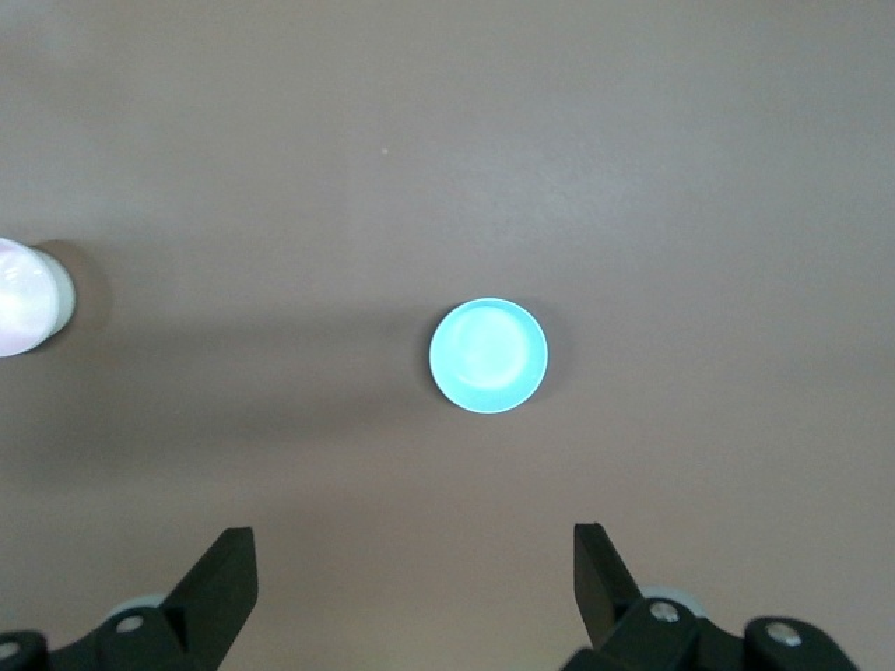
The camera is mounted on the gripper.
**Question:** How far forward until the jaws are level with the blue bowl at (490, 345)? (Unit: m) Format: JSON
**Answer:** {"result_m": 0.430}

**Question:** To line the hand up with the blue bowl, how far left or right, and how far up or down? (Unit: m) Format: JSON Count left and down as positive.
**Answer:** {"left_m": -0.057, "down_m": -0.001}

